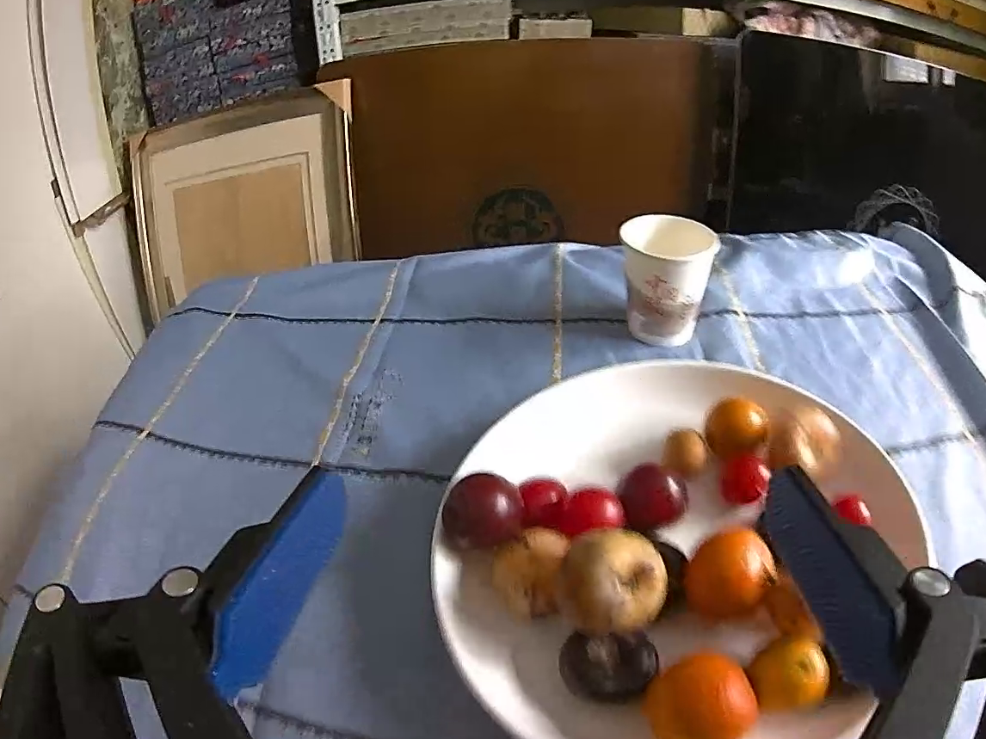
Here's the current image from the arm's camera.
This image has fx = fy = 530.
Width of the white paper cup greater than 96 mm?
[A] No
[B] Yes
[A] No
What distance separates the white paper cup from the camera?
[A] 242 mm
[B] 380 mm
[C] 594 mm
[B] 380 mm
How far into the scene is the orange @ (699, 705), counting from the camera?
[A] 275 mm
[B] 153 mm
[B] 153 mm
